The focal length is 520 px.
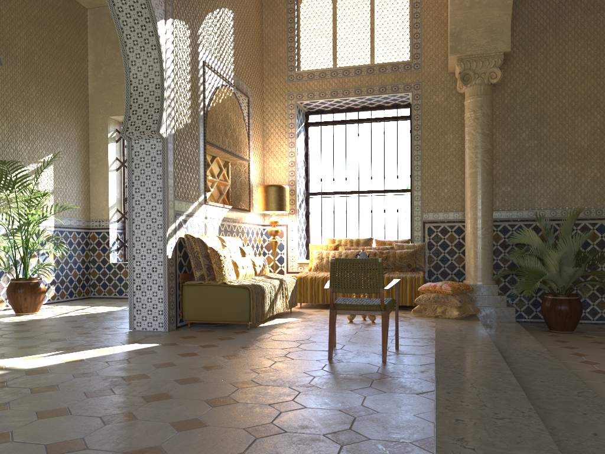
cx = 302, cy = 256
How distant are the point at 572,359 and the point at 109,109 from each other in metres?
12.6

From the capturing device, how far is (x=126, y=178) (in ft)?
48.9

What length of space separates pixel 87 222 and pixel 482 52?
1077cm

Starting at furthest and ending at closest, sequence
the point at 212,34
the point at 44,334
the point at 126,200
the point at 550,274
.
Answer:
the point at 126,200 > the point at 212,34 > the point at 550,274 > the point at 44,334

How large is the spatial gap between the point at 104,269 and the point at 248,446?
12.1 meters

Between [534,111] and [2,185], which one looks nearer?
[2,185]

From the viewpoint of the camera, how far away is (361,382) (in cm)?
515

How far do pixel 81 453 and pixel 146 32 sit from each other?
22.4 ft

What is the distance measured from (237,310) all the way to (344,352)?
2.45 meters

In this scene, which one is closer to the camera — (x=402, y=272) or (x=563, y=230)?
(x=563, y=230)

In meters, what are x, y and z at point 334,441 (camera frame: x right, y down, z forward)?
(0.22, 1.27, 3.57)

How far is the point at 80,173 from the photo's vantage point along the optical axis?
556 inches

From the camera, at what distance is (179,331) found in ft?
27.6

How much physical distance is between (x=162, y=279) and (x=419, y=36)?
834 centimetres

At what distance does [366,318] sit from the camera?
32.2 feet

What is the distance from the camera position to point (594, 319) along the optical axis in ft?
37.4

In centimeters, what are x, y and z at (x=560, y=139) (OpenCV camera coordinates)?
(569, -257, 1151)

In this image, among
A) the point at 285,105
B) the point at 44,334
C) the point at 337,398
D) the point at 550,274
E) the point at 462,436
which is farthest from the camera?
the point at 285,105

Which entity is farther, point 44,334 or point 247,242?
point 247,242

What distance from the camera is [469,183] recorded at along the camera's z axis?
1118 centimetres

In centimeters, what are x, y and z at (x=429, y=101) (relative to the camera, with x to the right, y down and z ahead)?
(295, -359, 1219)

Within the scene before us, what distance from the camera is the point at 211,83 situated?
10158 millimetres

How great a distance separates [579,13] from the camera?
448 inches
